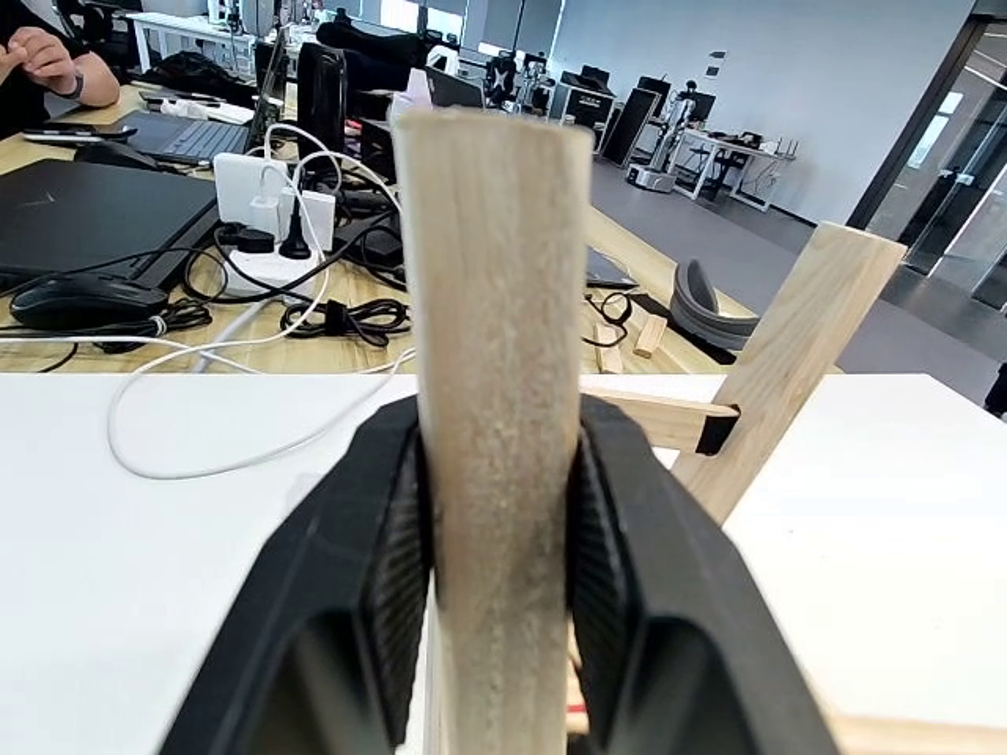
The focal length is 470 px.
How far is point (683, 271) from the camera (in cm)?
68.2
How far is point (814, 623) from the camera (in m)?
0.314
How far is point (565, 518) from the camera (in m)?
0.074
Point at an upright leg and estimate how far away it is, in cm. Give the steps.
Location: (491, 315)
Edge pixels: (420, 431), (578, 431)
Size in the image = 578 - 420 = 158 px
Physical size ≈ 2.4 cm
Distance = focal length · physical size / size in the image = 470 · 2.4 / 158 = 7.1 cm
